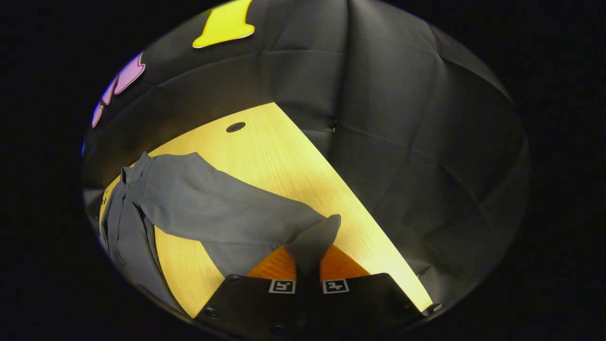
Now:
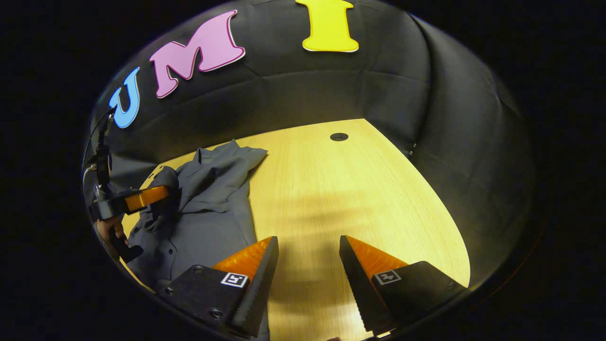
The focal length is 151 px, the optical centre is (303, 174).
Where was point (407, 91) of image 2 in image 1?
[318, 63]
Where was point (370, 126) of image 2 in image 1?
[277, 109]
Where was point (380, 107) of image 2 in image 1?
[288, 87]
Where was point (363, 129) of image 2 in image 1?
[266, 113]
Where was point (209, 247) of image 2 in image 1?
[134, 259]
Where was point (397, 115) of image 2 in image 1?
[309, 92]
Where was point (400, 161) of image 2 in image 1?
[296, 141]
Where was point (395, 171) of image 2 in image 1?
[283, 154]
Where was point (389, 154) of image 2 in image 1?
[283, 135]
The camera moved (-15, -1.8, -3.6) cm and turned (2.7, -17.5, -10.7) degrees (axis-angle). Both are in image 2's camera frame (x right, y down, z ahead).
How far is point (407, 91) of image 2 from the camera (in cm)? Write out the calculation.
Match in image 1: (318, 63)
Lens distortion: too large to triangulate
Depth by eye: about 37.8 cm
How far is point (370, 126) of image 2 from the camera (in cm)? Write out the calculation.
Match in image 1: (277, 109)
Lens distortion: too large to triangulate
Depth by eye: about 48.2 cm
